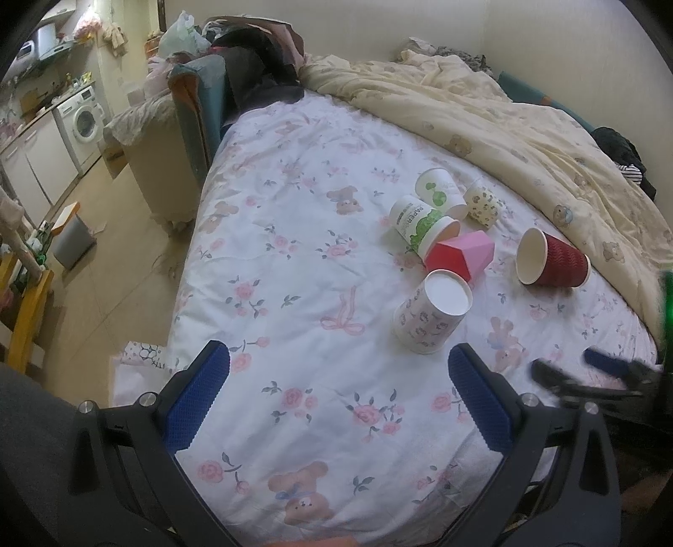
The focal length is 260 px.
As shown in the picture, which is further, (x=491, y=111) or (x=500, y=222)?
(x=491, y=111)

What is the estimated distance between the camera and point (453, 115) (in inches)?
20.71

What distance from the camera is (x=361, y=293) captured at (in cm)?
30.1

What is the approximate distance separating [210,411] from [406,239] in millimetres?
304

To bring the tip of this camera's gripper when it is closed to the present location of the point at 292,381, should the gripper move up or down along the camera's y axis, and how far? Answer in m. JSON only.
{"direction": "down", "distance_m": 0.069}

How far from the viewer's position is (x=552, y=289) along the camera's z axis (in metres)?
0.314

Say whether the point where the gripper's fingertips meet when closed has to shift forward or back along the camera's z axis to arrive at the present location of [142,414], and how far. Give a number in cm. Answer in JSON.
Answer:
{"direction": "back", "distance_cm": 7.7}

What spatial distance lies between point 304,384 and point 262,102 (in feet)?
2.581

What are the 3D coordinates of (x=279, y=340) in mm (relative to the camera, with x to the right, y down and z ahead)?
(-59, 71, 252)

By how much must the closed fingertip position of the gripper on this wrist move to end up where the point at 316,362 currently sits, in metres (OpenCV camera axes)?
(-0.021, 0.055, 0.111)

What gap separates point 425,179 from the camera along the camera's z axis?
387mm

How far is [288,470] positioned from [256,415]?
57 mm

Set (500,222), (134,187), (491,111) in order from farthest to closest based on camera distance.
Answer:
(134,187) → (491,111) → (500,222)

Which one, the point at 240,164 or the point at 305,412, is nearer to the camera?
the point at 305,412

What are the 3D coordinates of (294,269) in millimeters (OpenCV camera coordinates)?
(-53, -2, 312)

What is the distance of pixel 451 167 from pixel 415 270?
0.317 meters

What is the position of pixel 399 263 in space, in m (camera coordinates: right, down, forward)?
(0.081, -0.009, 0.335)

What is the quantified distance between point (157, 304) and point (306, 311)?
825 millimetres

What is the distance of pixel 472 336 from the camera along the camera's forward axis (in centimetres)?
27.3

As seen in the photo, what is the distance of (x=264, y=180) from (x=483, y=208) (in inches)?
14.59

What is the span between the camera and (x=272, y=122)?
0.542 m

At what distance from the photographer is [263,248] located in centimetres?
32.1

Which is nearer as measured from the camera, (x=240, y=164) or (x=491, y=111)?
(x=240, y=164)

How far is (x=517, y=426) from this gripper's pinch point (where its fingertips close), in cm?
9.5

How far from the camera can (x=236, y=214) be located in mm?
344

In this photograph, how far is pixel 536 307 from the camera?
29.8 centimetres

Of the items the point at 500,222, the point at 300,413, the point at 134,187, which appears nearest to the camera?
the point at 300,413
